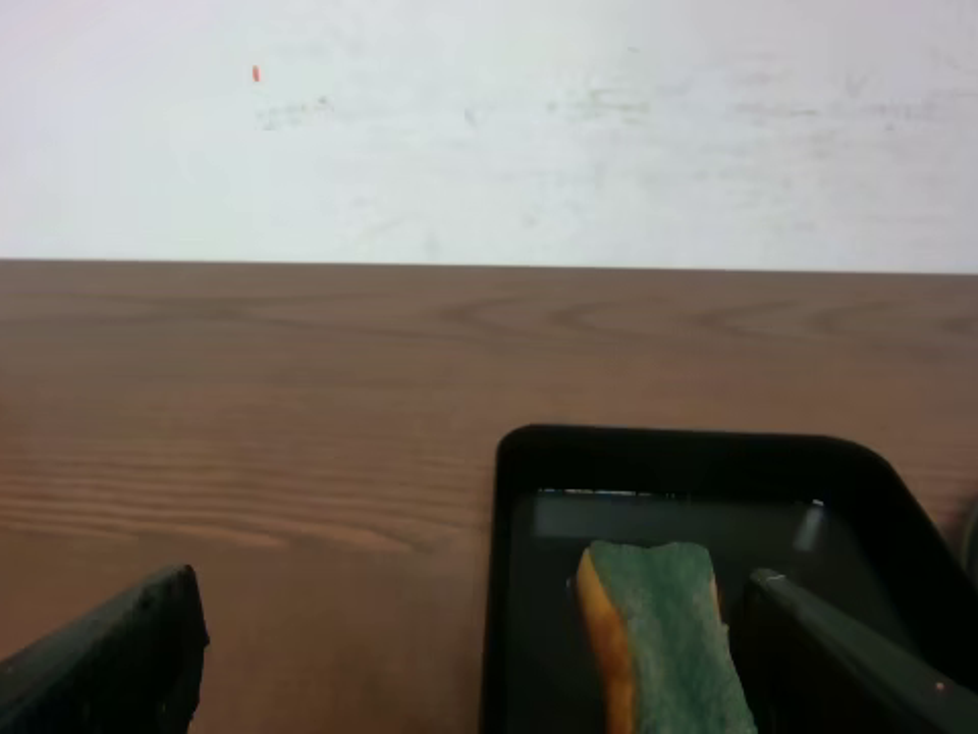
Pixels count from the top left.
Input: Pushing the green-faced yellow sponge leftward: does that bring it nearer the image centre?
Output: Yes
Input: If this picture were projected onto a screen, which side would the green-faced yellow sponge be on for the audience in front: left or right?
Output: Right
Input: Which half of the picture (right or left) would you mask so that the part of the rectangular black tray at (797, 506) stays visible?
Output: Left
